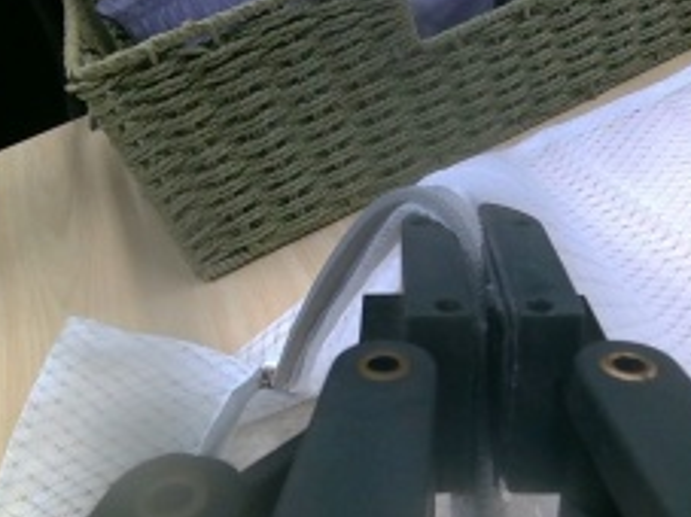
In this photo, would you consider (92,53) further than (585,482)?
Yes

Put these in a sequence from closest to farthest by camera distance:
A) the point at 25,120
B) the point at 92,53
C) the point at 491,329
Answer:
the point at 491,329, the point at 92,53, the point at 25,120

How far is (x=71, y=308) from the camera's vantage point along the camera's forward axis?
36.2 centimetres

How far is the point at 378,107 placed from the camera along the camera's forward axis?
1.066ft

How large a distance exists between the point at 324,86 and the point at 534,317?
0.254 metres

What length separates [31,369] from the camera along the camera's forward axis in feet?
1.101

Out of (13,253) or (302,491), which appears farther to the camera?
(13,253)

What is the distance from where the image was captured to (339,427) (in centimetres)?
6.1

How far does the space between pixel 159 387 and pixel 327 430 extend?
0.815 feet

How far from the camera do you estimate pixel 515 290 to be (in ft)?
0.272

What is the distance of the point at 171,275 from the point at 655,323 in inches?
9.36

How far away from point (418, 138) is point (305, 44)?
78 mm

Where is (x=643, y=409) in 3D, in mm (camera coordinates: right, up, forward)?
(29, -15, 62)

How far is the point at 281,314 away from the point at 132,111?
0.111 metres

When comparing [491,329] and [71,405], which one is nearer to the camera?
[491,329]

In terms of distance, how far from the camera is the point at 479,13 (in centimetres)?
34.1

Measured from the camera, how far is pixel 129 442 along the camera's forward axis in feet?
0.910

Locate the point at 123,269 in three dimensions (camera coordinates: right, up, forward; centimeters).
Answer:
(-12.0, -0.5, 37.3)

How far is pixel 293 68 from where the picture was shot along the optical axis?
30.2cm

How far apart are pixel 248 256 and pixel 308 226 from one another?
0.034m

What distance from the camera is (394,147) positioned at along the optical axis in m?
0.338

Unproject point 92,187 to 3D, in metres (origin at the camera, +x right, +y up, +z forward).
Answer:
(-0.167, 0.048, 0.454)

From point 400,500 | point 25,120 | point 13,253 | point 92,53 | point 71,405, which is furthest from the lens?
point 25,120
